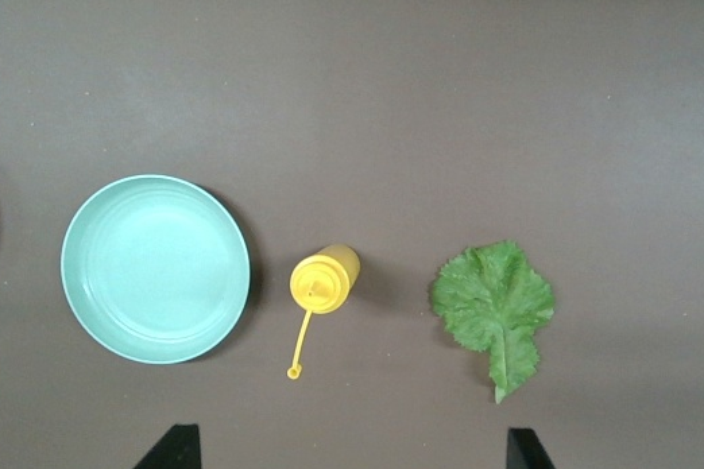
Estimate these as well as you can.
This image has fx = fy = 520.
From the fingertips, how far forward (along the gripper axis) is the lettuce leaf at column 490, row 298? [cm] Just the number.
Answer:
38.4
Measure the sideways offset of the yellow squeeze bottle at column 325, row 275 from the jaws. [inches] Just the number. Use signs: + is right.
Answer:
-1.6
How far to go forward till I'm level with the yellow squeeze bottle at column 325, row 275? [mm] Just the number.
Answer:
248
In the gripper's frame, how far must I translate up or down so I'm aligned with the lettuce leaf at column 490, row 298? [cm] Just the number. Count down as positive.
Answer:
3.6
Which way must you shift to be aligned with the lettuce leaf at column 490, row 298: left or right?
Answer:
right
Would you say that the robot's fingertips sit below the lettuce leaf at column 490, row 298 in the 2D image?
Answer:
yes
